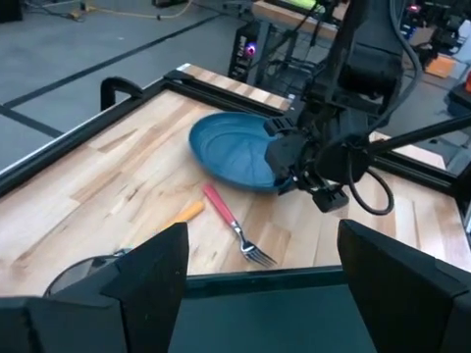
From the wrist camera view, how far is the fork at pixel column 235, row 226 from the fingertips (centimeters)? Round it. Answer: It's 39 cm.
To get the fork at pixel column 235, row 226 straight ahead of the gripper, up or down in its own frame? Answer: Move down.
